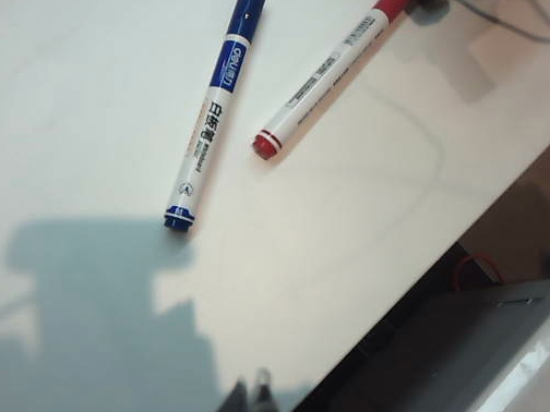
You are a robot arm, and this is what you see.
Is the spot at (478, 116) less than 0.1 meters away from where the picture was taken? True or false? false
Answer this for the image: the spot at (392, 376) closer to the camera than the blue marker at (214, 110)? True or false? false
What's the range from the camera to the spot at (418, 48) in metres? 0.309
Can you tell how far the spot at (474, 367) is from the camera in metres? 0.564
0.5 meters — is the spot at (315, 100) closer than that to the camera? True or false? true
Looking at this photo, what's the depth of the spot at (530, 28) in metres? 0.323
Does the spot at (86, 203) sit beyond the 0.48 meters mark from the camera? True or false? false
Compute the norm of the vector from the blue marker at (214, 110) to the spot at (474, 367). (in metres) 0.461
